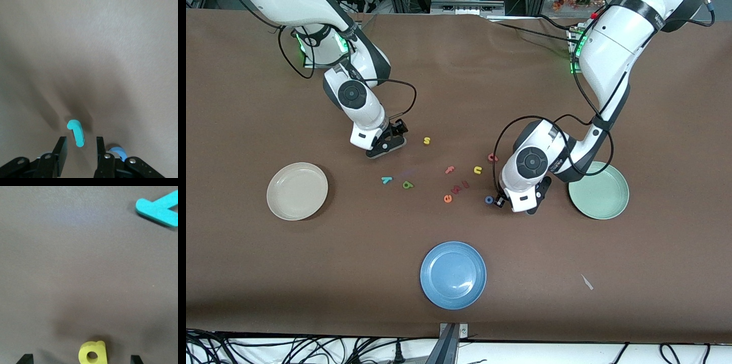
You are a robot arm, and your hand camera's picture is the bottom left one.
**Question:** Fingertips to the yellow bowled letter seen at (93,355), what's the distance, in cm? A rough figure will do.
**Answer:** 1 cm.

